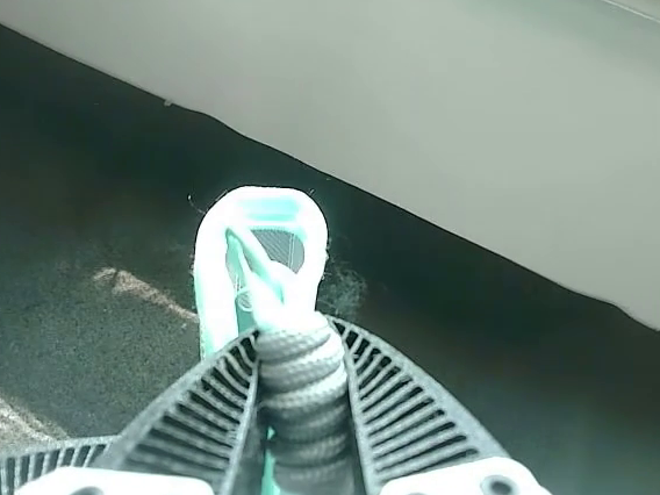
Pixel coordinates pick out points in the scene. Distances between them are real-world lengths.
Pixel <543, 217> is how far from pixel <42, 122>? No need to be exact.
44 centimetres
Please report the distance between the lens and pixel <19, 12>. No need to be exact.
51 centimetres
Pixel <103, 238> is how far from the camera? No need to be exact.
42 centimetres
